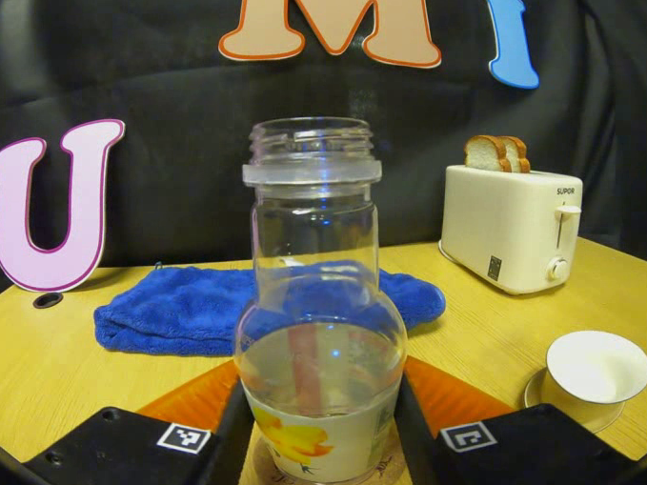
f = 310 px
The spot at pixel (560, 226) is how far from the camera, in metres? It's about 0.266 m away.
Depth ordering question: the spot at pixel (358, 175) in front of the spot at pixel (385, 216) relative to the camera? yes
How far back from the spot at pixel (290, 280) is the spot at pixel (164, 239) along the optical axis, in metres? Looks like 0.342 m.
Which is the more faraway one, the spot at pixel (375, 351) or the spot at pixel (513, 104)? That's the spot at pixel (513, 104).
What is the Euclidean distance between the spot at pixel (513, 104) and the spot at pixel (560, 226), in metres? 0.348 m
Based on this photo, what's the distance between the spot at pixel (290, 280) and the spot at pixel (358, 175), in metres? It comes to 0.036 m.
